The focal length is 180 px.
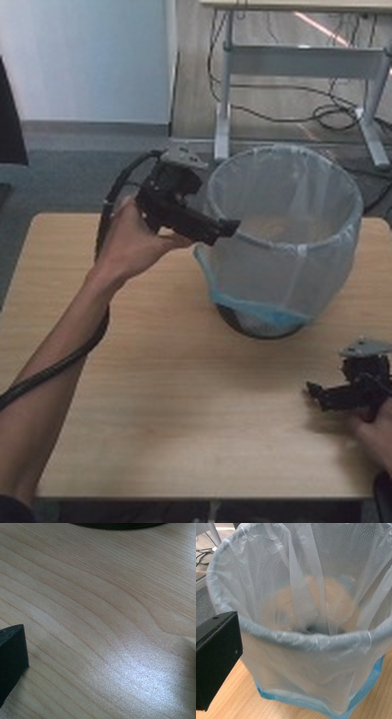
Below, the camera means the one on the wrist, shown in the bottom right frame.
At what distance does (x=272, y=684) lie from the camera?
22.4cm

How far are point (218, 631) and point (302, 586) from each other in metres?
0.266

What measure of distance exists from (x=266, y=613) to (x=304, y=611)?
0.086m

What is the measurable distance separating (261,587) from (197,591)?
1.510 m

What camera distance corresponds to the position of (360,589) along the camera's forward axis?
293 mm

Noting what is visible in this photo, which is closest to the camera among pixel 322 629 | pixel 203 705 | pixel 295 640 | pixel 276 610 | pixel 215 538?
pixel 203 705

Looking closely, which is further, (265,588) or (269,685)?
(265,588)

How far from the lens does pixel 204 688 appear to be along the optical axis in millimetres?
71

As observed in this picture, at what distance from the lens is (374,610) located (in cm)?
25.9

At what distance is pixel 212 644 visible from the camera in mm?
76

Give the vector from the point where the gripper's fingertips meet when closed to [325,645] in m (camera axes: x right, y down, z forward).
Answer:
(0.000, 0.015, 0.010)

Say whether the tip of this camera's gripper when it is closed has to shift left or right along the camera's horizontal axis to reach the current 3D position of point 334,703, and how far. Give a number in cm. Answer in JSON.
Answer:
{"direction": "right", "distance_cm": 2.3}

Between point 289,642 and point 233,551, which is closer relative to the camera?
point 289,642

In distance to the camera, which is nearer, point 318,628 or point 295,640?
point 295,640

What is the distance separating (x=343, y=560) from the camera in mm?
294

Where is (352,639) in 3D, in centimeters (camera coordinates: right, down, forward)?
(4.0, 1.3, 11.9)

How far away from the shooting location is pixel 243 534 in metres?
0.233

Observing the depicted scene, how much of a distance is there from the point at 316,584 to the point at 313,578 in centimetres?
1.3

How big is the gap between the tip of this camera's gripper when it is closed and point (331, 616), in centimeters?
26.8

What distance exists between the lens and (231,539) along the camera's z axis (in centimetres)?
22.2

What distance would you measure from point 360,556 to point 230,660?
0.833ft

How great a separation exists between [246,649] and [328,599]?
0.226 m

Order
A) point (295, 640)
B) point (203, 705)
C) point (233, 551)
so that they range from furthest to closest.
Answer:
point (233, 551) > point (295, 640) > point (203, 705)

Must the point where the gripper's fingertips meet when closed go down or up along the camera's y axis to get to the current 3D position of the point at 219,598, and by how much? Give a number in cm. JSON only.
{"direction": "up", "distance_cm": 2.1}

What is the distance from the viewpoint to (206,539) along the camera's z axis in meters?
2.088

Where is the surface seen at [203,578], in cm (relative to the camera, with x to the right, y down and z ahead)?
(-81.0, -37.8, 167.9)

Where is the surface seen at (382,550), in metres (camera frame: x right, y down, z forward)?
(0.119, -0.095, 0.226)
